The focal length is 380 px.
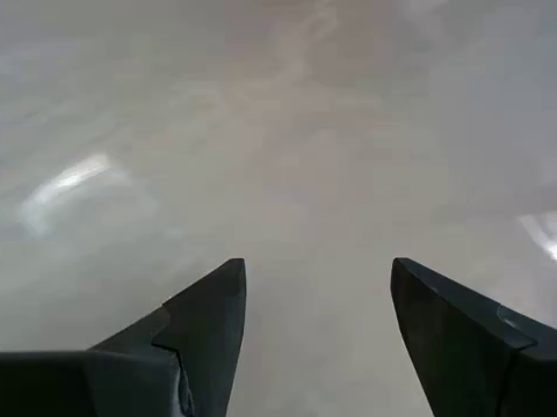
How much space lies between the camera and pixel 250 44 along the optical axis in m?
0.177

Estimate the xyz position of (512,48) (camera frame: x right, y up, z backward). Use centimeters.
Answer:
(16.7, 11.5, -26.4)

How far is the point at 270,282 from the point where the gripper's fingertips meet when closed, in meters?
0.058

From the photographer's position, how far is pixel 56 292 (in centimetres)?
13.1

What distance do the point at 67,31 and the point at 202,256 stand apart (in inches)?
3.98

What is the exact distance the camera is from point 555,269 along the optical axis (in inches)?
9.88

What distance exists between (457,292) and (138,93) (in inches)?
5.35

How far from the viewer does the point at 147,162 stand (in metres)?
0.150

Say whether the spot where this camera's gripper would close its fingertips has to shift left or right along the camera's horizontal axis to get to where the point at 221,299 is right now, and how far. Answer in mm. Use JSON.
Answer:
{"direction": "left", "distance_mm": 24}

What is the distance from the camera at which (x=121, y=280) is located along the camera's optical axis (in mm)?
140

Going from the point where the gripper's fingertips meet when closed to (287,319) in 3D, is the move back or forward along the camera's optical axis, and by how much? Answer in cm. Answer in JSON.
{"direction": "forward", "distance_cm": 5.6}

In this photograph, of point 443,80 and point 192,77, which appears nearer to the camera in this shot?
point 192,77

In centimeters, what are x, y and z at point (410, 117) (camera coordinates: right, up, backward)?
(7.5, 5.2, -21.3)

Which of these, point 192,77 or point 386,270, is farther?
point 386,270

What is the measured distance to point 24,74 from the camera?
136 mm

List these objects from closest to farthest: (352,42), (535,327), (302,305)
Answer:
(535,327), (302,305), (352,42)

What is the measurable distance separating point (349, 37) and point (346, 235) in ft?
0.353

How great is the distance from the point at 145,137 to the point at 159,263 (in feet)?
0.166

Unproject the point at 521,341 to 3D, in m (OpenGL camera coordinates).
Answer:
(0.040, -0.022, -0.060)

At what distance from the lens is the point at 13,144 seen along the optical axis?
0.132 m

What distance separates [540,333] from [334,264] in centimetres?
11.8

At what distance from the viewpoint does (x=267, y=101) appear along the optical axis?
0.176m

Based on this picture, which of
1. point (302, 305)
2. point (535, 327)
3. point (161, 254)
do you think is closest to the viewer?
point (535, 327)

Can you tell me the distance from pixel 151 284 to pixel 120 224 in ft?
0.085

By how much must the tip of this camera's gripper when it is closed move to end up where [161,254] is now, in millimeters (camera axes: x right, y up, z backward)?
(-57, 2, -38)

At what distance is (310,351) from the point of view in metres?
0.168
